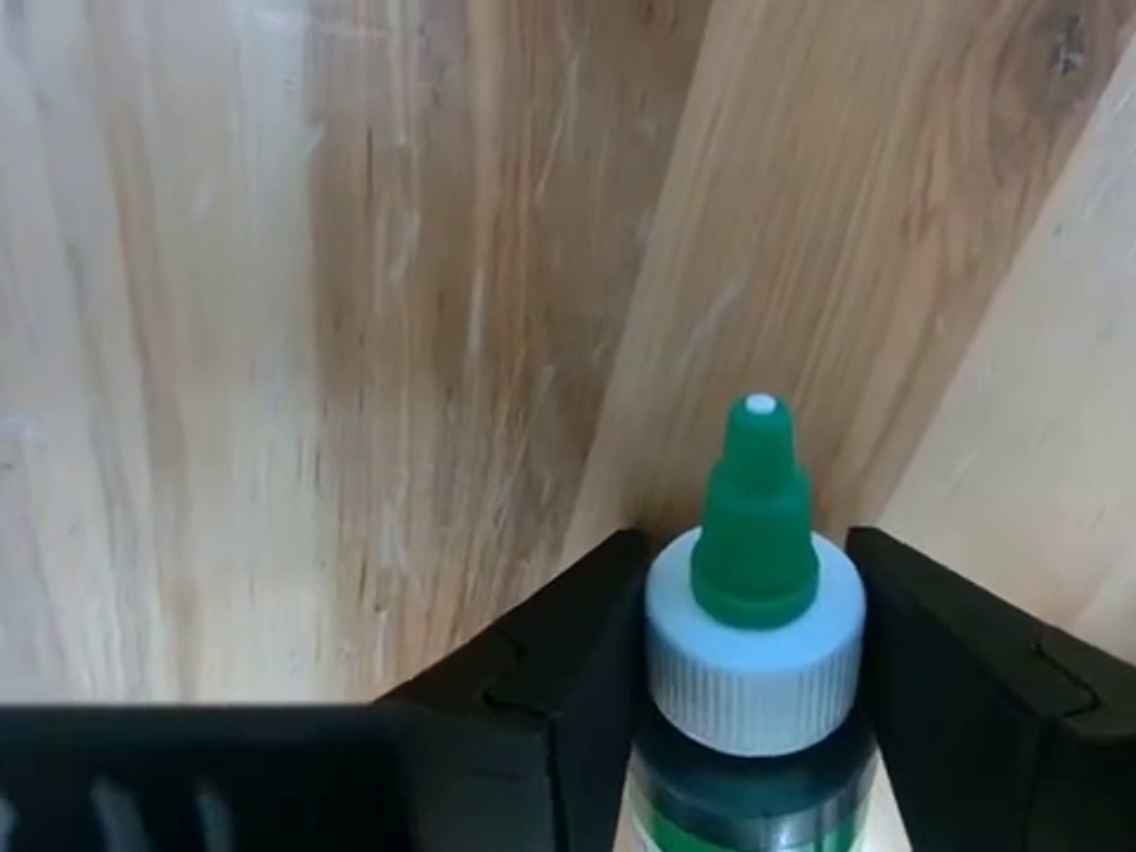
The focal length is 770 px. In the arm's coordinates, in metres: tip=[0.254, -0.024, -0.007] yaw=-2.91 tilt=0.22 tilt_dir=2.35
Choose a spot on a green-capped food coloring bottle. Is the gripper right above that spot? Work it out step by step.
Green-capped food coloring bottle: pixel (753, 621)
Where the gripper would land: (752, 566)
Error right in the image: about -0.005 m
Error up in the image: about 0.009 m (as if seen from straight overhead; perspective puts the point's pixel below the landing spot)
Image right, in the arm's axes = (cos(yaw), sin(yaw)) = (cos(-2.91), sin(-2.91)) = (-0.973, -0.230)
Image up, in the arm's axes = (-sin(yaw), cos(yaw)) = (0.230, -0.973)
Move = error right * image right + error up * image up = -0.005 * (-0.973, -0.230) + 0.009 * (0.230, -0.973) = (0.007, -0.008) m
Target = tip + move = (0.254, -0.024) + (0.007, -0.008) = (0.261, -0.032) m
Length of the move = sqrt(0.007^2 + (-0.008)^2) = 0.011 m
Lined up (within 0.02 m)? 0.011 < 0.02, so yes
